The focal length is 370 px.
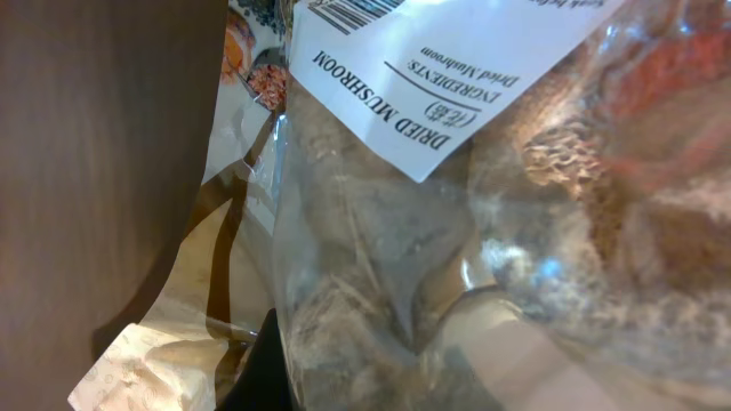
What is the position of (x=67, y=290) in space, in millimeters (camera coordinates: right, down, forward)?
(-100, 29, 124)

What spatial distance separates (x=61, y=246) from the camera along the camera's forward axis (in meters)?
0.119

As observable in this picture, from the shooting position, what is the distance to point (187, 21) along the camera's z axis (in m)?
0.090

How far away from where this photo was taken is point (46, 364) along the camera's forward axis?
139mm

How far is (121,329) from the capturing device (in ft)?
0.408

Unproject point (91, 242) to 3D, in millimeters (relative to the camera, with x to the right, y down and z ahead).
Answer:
(-85, 12, 115)

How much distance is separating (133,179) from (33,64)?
39 mm

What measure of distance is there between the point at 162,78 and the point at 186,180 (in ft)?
0.090

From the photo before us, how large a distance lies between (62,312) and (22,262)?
0.021 meters

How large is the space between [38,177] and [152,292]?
0.159 ft

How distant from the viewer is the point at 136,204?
10.8 centimetres

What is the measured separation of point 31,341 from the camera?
136mm

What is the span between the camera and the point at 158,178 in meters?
0.104

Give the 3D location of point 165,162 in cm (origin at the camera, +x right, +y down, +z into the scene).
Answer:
(-5.5, -1.1, 10.2)

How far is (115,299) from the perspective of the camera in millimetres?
121

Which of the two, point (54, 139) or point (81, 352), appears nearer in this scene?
point (54, 139)

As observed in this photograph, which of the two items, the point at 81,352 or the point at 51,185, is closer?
the point at 51,185

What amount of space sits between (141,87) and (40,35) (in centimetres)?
3.0

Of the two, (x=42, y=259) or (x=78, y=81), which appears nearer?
(x=78, y=81)

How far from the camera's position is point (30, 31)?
9.7cm
